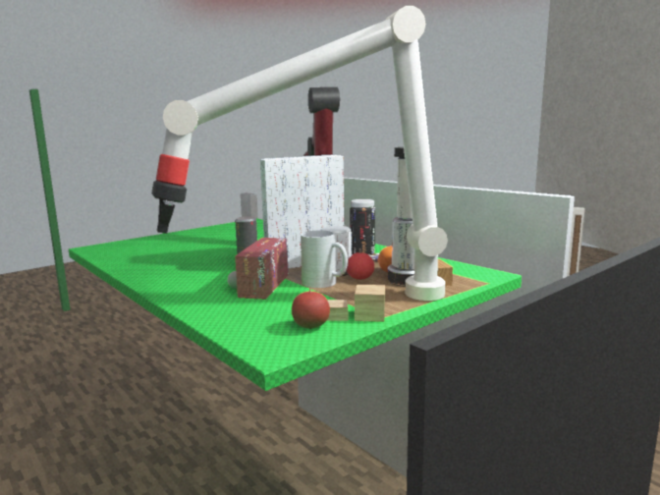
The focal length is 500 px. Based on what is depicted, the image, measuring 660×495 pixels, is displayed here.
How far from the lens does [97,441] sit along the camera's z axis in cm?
205.0

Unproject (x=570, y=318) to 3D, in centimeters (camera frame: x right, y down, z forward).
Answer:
(30.9, 9.2, 67.9)

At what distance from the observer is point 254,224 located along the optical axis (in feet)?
4.01

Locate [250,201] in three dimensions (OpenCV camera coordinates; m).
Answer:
(-0.465, -0.268, 2.926)

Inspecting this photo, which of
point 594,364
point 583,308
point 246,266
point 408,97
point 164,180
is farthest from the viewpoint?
point 246,266

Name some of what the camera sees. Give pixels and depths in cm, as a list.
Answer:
- box [301, 197]: 124.5 cm
- mug [320, 258]: 110.3 cm
- block [338, 310]: 92.7 cm

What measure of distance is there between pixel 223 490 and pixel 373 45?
1.58 m

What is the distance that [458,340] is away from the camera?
51.2 cm

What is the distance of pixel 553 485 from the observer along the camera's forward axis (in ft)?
2.42

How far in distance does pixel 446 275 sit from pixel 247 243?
0.47 m

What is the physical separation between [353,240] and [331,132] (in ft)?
0.96

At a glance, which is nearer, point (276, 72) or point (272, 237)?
point (276, 72)

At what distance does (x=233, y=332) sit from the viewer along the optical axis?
881 millimetres

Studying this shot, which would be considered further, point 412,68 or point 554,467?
point 412,68

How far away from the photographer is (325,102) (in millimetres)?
1290

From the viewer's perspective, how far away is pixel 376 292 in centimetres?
92.2

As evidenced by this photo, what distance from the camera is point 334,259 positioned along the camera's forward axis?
1129 mm

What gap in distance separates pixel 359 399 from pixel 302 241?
1081 millimetres
